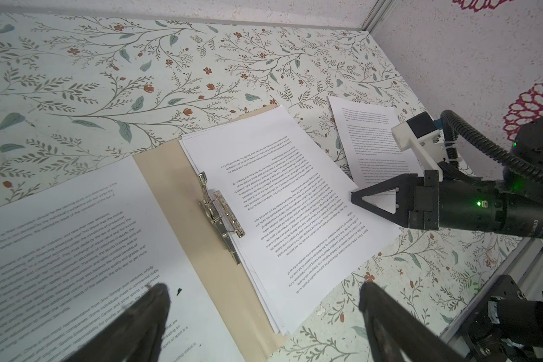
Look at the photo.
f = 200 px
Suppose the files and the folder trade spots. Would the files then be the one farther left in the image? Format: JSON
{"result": "yes"}
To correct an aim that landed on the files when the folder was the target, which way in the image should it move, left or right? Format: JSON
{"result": "left"}
